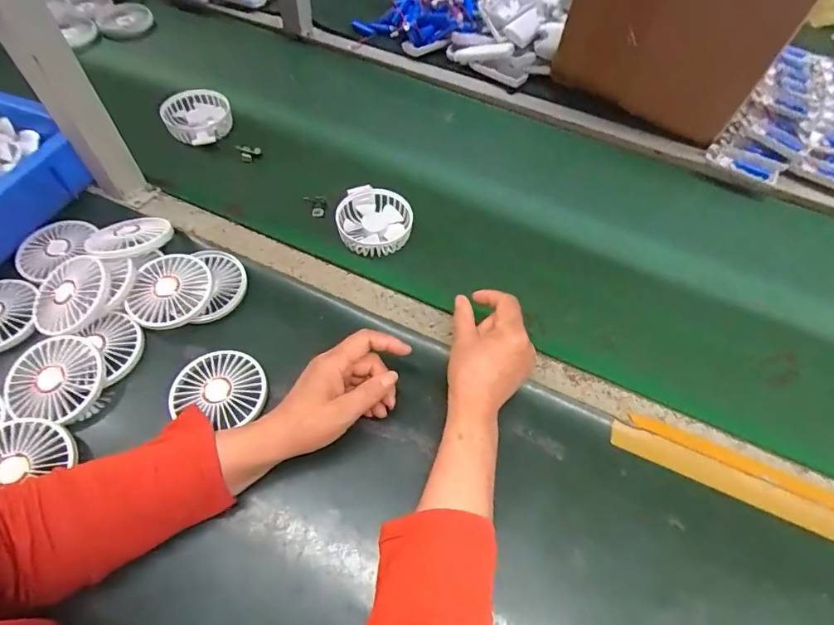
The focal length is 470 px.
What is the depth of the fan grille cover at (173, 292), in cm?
51.7
